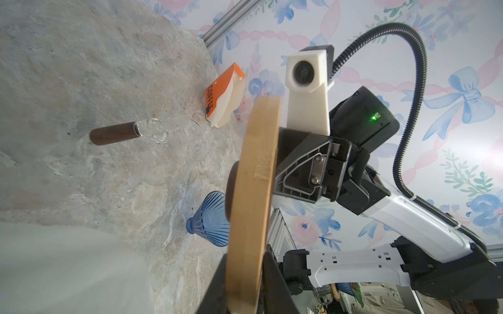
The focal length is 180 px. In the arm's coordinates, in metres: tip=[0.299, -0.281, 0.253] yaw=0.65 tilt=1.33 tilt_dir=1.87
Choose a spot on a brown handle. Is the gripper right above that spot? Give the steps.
Brown handle: at (116, 133)
Spot straight below the gripper: (73, 291)
Error right in the picture: about -0.055 m (measured in the arm's xy plane; from this camera angle, the point appears right of the landing spot)
Error up in the picture: about 0.156 m
Picture right, in the arm's axes = (cos(yaw), sin(yaw)) = (cos(0.65), sin(0.65)) = (0.796, 0.605)
Picture up, in the arm's axes = (-sin(yaw), cos(yaw)) = (-0.605, 0.796)
Move = error right * picture right + error up * picture up = -0.055 * (0.796, 0.605) + 0.156 * (-0.605, 0.796) = (-0.138, 0.091) m
Goal = tip + move = (0.299, -0.281) + (-0.138, 0.091) = (0.161, -0.190) m
Distance to move = sqrt((-0.138)^2 + 0.091^2) = 0.165 m
Lined up (within 0.02 m)? 0.165 >= 0.02, so no
